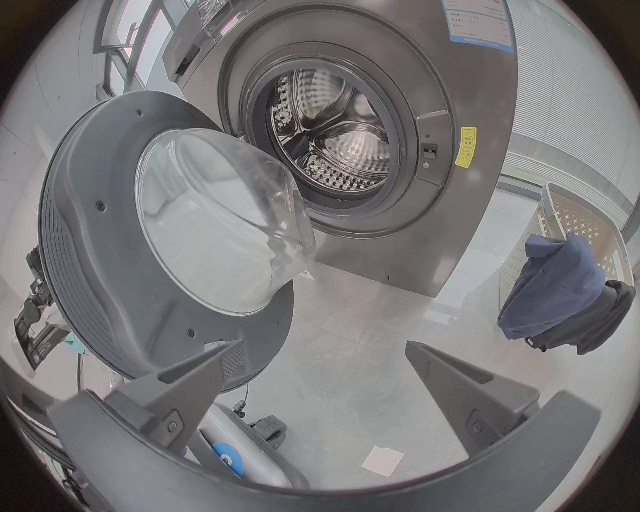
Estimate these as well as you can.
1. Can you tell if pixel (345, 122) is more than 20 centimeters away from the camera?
yep
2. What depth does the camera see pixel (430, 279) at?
41.7 centimeters
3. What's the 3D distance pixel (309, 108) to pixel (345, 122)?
13.5 centimeters
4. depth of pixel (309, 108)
47.0 centimeters
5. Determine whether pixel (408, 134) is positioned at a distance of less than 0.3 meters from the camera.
yep
